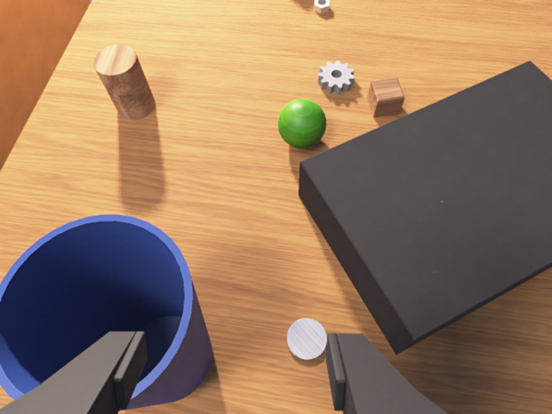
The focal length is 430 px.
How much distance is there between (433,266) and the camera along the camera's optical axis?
232mm

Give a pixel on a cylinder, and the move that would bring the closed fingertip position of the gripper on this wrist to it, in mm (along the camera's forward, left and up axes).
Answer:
(124,81), offset (190, 97, 127)

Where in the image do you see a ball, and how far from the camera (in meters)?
(302, 123), 0.296 meters

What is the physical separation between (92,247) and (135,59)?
0.566 ft

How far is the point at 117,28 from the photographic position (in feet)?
1.286

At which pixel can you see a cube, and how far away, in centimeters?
[385, 97], 31.9 centimeters

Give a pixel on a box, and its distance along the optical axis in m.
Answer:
(441, 203), 0.250 m

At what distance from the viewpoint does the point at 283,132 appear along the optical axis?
305mm

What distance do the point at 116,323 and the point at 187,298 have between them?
0.102 m

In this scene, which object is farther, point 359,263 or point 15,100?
point 15,100

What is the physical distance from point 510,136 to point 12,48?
75.9 cm

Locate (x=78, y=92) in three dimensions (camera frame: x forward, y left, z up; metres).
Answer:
(0.357, 0.165, 0.095)

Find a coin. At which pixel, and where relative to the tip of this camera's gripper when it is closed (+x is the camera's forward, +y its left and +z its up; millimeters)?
(306,339), offset (141, -29, -42)

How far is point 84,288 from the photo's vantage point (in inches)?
7.88

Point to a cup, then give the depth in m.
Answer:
[98,298], 0.212 m

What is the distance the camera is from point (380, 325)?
0.256 metres

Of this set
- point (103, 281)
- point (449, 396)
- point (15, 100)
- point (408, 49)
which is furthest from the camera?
point (15, 100)

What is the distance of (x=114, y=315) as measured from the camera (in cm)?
23.0

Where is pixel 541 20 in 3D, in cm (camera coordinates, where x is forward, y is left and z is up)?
(38.3, -23.6, 16.7)

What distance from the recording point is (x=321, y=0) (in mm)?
395

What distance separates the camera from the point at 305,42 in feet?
1.238

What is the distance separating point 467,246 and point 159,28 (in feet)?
1.047

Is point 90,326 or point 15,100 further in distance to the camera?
point 15,100
